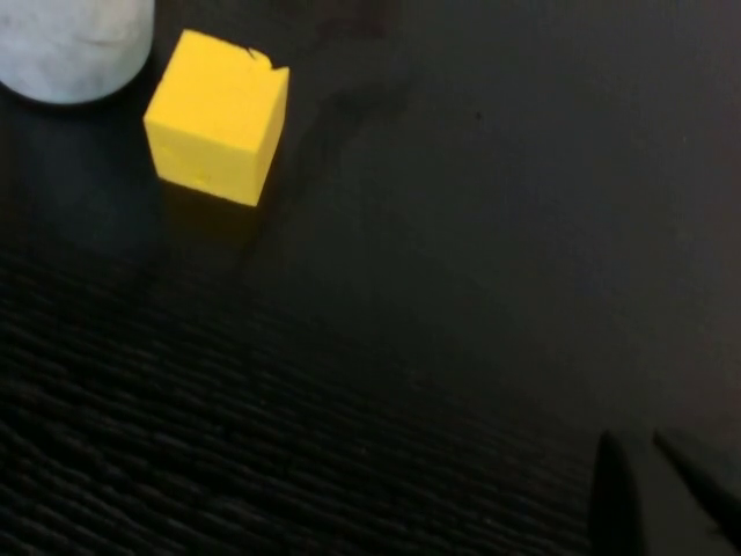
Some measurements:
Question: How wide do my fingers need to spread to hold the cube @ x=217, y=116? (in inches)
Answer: ~1.8 in.

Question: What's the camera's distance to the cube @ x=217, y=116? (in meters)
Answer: ~0.221 m.

